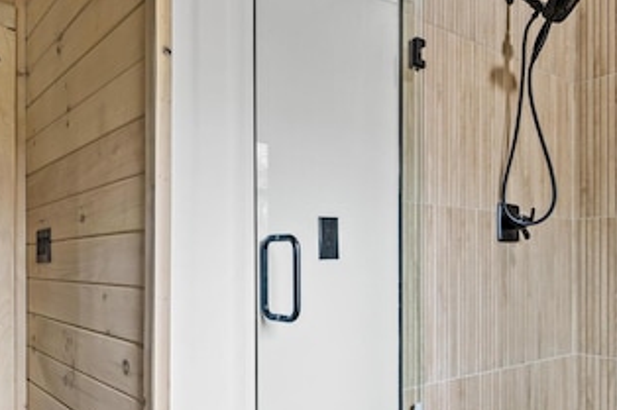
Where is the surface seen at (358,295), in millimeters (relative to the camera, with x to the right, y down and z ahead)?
(143, 280, 1756)

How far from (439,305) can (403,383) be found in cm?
31

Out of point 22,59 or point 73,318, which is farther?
point 22,59

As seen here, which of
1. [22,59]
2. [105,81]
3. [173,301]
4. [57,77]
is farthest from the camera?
[22,59]

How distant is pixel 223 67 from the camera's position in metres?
1.47

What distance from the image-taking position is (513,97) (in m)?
2.42

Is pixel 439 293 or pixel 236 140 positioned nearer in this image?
pixel 236 140

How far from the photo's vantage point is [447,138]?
2.10 metres

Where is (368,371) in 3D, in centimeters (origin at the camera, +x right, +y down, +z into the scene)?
(18, 52, 175)

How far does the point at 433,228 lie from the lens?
6.63ft

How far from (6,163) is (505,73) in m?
1.99

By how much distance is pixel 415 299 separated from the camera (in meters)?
1.92

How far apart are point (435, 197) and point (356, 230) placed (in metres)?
0.40

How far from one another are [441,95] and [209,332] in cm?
121

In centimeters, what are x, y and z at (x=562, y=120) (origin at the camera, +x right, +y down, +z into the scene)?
(107, -35, 269)

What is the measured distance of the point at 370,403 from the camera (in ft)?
5.75

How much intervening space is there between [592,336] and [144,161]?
7.11ft

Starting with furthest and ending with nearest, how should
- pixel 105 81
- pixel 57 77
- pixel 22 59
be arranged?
1. pixel 22 59
2. pixel 57 77
3. pixel 105 81

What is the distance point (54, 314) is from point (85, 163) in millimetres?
589

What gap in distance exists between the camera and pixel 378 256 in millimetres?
1824

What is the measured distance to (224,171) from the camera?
4.74 feet

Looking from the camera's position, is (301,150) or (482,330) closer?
(301,150)

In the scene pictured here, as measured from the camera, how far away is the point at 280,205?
1.55 metres
